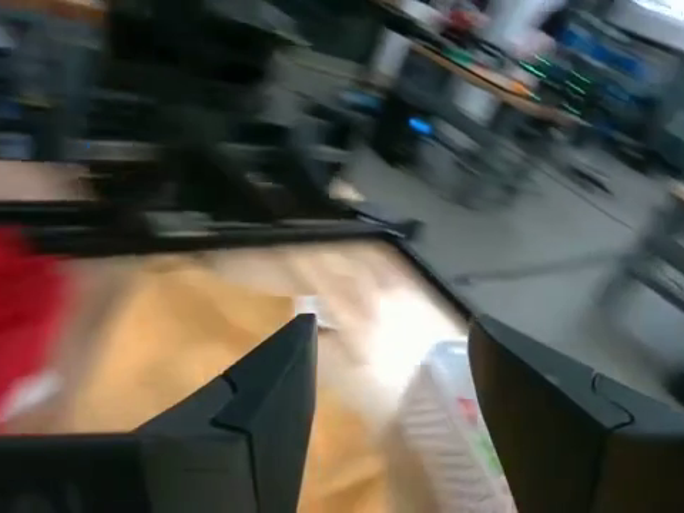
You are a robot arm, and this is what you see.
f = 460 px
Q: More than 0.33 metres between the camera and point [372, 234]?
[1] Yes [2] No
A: 1
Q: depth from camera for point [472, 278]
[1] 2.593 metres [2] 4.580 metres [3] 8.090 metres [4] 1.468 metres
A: 1
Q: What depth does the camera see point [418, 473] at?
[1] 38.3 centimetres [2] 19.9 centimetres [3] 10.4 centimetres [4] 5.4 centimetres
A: 1
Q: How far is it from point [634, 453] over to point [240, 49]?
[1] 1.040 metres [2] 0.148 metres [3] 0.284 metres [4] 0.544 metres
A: 3
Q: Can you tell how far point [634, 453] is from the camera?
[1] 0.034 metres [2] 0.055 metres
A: 2
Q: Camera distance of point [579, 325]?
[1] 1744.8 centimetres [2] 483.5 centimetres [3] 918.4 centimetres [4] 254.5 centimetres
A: 4
